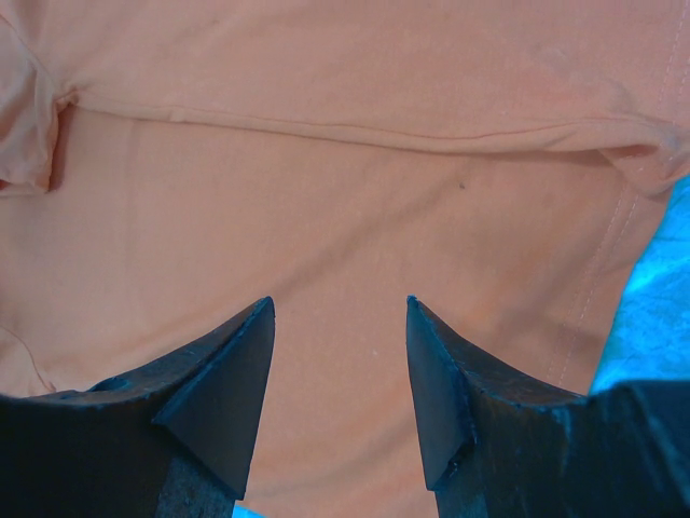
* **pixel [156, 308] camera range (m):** 0.302
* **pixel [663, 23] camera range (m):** 0.177
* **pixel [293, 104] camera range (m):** 0.247
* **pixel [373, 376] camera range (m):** 0.245
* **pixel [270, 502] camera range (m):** 0.284
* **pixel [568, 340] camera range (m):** 0.203
